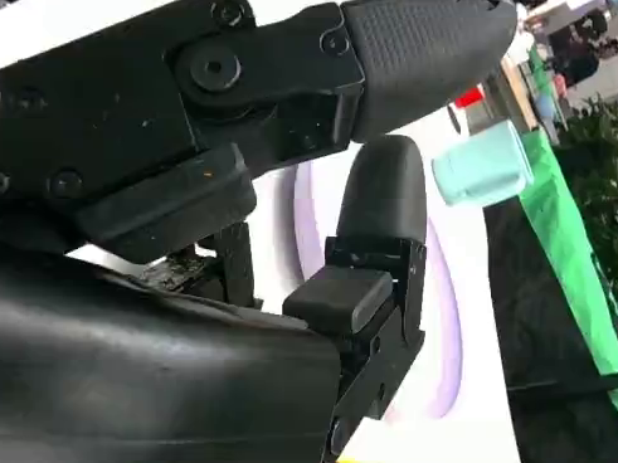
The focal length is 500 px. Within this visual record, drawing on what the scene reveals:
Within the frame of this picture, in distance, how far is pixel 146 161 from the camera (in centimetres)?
6.4

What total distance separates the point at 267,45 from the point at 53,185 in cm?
3.3

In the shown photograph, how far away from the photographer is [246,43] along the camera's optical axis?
0.069 m

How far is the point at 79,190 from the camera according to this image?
0.063 metres

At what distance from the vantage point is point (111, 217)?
64 mm

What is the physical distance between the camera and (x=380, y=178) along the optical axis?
124 mm

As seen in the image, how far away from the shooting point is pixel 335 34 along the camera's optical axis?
7.1 cm

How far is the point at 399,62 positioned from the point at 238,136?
2.7 centimetres

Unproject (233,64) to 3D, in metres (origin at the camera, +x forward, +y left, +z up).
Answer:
(0.067, 0.010, 0.022)

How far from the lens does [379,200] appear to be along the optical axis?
12.1 centimetres

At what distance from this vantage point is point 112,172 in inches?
2.50

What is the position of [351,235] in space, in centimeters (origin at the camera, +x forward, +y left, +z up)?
(11.9, -1.0, -0.1)

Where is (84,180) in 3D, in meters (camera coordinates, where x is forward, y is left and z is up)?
(0.063, 0.028, 0.006)

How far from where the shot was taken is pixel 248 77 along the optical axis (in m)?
0.067
